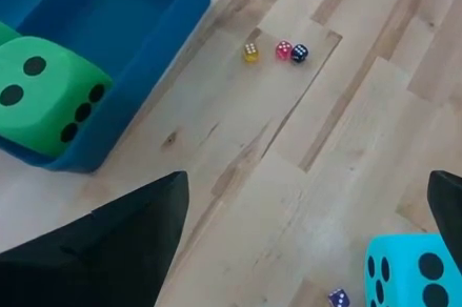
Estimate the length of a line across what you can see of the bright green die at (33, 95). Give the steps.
True size: about 7.9 cm
Endpoints: (11, 140), (58, 46)
Size in pixels = sqrt((58 - 11)^2 + (140 - 46)^2) = 105 px
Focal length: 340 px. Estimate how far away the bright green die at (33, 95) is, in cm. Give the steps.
Distance from the camera = focal length * true size / size in pixels = 340 * 7.9 / 105 = 25.6 cm
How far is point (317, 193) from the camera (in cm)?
31.8
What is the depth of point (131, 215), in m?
0.074
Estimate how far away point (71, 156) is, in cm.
26.0
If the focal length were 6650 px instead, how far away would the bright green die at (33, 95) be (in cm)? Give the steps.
Distance from the camera = focal length * true size / size in pixels = 6650 * 7.9 / 105 = 500.3 cm
